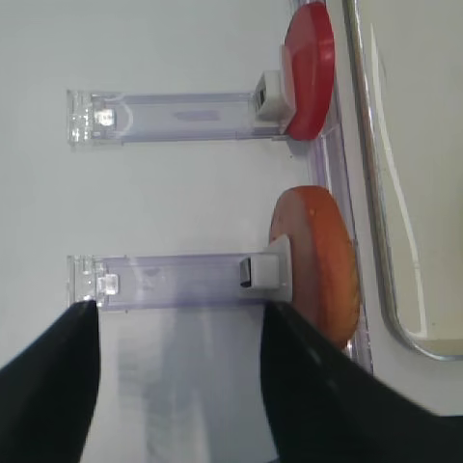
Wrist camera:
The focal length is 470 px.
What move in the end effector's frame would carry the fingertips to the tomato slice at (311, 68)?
right 0.074 m, then up 0.048 m, then forward 0.172 m

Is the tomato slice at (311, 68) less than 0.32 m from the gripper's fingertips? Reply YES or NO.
YES

